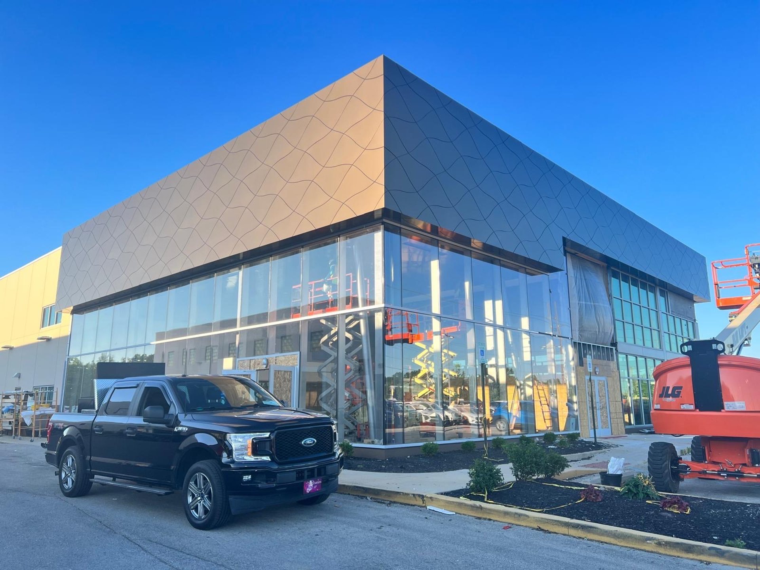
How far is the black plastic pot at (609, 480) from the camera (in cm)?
927.3
